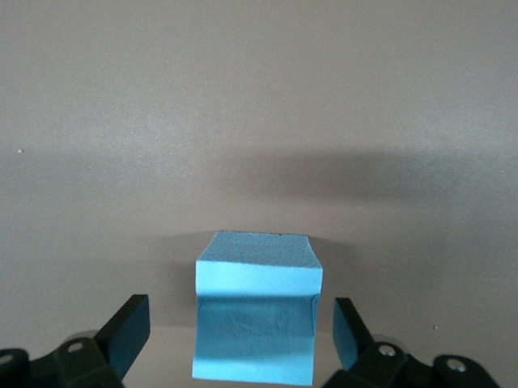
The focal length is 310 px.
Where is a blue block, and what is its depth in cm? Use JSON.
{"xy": [257, 279], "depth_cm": 14.6}
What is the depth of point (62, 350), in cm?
10.2
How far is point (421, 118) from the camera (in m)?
0.194
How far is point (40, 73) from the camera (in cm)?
19.7
